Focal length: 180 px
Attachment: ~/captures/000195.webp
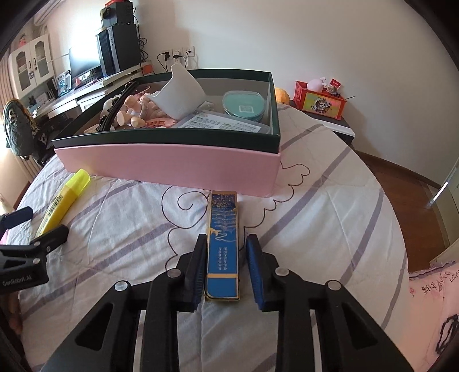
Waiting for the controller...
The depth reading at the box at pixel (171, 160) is 13.5 cm.
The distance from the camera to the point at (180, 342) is 7.7 cm.
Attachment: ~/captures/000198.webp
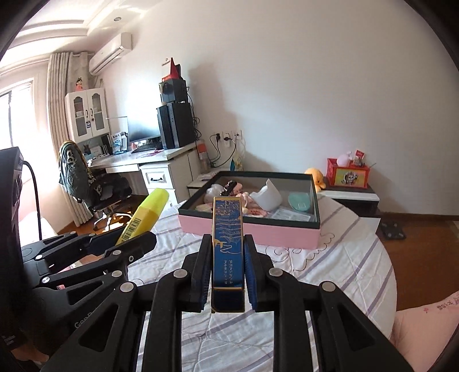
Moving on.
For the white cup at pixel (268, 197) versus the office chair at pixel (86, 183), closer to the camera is the white cup.
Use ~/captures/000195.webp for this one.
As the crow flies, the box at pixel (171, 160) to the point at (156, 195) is 3.8 cm.
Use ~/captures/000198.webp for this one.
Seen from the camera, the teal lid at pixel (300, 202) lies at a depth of 37.0 cm.
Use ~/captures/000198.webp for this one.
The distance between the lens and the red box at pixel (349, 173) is 107.4 cm.
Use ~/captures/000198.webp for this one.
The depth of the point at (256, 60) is 111.3 cm.
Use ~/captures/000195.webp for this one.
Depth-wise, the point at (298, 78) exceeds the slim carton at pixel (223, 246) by 87.2 cm.
